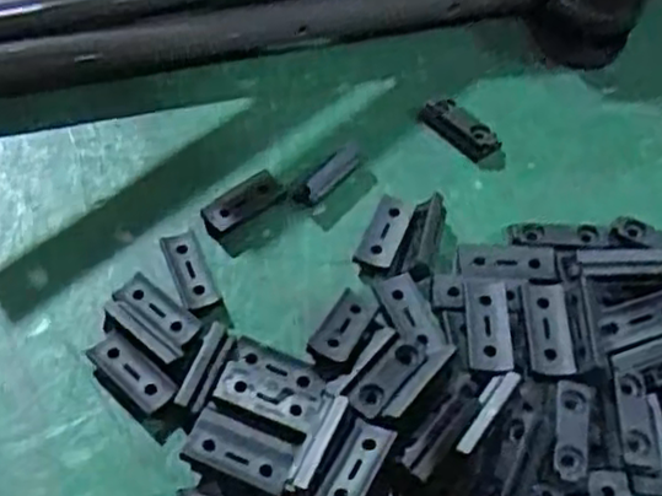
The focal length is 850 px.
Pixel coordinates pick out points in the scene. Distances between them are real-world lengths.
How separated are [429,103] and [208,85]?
100 millimetres

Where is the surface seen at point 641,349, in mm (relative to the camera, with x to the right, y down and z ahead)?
(106, 35, 316)

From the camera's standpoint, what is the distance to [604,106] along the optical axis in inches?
15.81

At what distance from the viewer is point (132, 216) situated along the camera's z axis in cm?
34.1

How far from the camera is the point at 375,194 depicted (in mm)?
357

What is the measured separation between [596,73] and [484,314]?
0.527 feet

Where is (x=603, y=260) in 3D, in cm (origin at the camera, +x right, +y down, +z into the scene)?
(9.7, 0.5, 32.7)

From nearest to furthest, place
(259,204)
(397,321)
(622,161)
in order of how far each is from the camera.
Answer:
(397,321) < (259,204) < (622,161)

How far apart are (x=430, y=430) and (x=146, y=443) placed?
95 mm

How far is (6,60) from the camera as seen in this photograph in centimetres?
36.4

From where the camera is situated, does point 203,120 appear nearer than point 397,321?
No

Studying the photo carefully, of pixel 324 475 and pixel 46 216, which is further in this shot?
pixel 46 216

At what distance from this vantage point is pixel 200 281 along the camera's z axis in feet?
1.046

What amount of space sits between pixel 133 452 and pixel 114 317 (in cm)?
4.9

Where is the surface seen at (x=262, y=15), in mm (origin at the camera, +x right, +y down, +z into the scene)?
(-33, -108, 399)

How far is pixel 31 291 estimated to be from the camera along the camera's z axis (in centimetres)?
31.4

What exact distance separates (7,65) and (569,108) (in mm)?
250

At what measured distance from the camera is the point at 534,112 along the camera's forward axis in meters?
0.398

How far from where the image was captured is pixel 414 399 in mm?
286

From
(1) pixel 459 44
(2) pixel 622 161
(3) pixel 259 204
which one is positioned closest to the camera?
(3) pixel 259 204

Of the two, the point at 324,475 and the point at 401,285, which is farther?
the point at 401,285

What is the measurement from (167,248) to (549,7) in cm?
21.7

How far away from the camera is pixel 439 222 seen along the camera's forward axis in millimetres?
344
